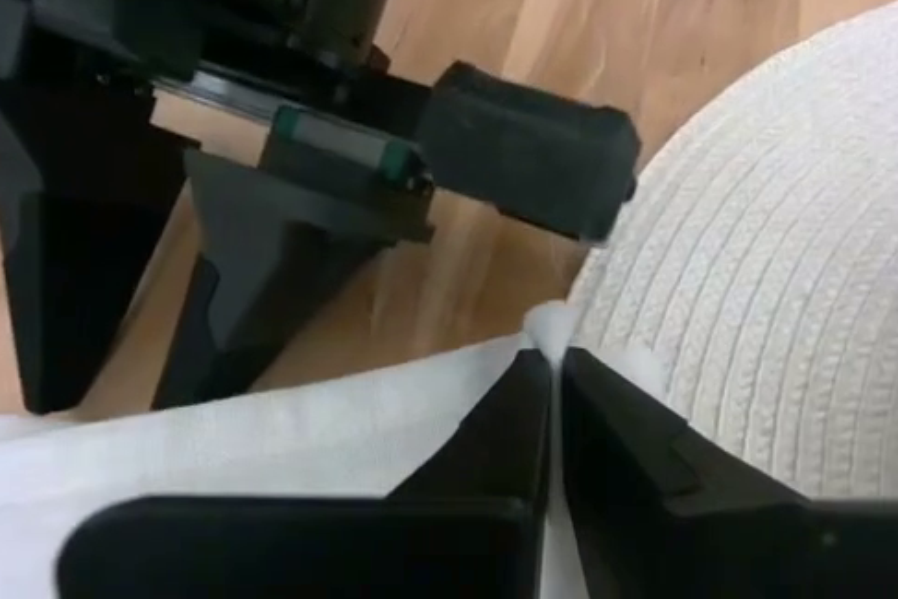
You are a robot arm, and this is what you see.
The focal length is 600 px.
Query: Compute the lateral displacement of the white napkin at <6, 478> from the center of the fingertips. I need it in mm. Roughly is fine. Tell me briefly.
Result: Probably 114 mm to the left.
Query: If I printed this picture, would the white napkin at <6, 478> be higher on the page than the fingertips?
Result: No.
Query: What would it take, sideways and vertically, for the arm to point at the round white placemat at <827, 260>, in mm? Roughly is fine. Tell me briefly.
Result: You'd go 71 mm to the right and 7 mm up.
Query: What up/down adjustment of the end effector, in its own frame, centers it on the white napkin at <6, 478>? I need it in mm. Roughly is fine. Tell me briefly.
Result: Move 29 mm down.
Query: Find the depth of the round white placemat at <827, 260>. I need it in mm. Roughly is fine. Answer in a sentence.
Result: The camera is 146 mm from the round white placemat at <827, 260>.
